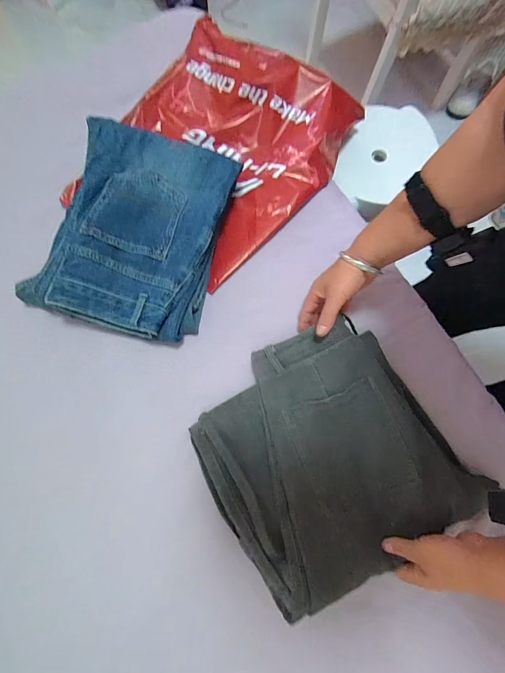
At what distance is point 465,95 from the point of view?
1.155 m

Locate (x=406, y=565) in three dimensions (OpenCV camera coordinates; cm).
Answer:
(19.6, 29.2, 40.9)

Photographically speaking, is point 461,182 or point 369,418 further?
point 369,418

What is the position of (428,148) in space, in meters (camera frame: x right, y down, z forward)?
(0.355, -0.379, 0.645)

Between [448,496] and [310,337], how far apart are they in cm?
29.0

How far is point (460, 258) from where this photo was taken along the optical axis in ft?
1.187

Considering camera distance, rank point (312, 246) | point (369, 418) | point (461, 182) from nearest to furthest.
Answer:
1. point (461, 182)
2. point (369, 418)
3. point (312, 246)

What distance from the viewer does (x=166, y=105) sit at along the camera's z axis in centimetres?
61.8

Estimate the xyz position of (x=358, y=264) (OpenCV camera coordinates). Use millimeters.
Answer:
(140, -95, 421)

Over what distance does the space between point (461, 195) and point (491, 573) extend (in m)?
0.398

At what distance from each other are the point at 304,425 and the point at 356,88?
1615mm

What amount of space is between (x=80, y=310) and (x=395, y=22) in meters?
1.029

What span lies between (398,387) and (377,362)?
0.052 m

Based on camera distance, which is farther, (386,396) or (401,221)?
(386,396)

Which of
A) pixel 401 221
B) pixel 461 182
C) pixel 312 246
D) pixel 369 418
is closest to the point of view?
pixel 461 182

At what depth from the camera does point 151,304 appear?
1.575ft

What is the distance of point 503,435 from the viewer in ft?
1.654

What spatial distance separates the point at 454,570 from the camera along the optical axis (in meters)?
0.354

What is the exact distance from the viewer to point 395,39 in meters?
0.840

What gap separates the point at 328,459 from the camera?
0.456m

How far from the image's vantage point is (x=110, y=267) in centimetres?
49.0

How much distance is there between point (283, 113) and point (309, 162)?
0.120 m

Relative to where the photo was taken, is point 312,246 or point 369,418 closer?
point 369,418
